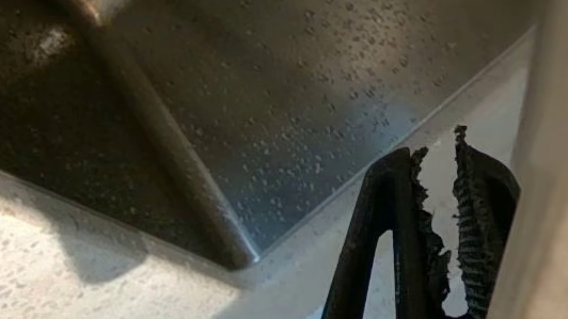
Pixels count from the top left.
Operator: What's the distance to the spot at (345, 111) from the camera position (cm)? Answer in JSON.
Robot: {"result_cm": 40.5}
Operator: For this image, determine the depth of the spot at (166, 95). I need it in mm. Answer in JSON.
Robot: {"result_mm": 441}
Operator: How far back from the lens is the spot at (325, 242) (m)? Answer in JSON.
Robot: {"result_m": 0.388}
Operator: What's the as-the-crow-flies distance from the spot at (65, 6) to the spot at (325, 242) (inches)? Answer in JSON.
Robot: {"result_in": 8.5}
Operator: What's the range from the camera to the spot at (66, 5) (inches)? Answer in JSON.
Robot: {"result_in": 17.6}
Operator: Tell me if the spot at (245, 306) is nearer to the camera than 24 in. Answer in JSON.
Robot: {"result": true}
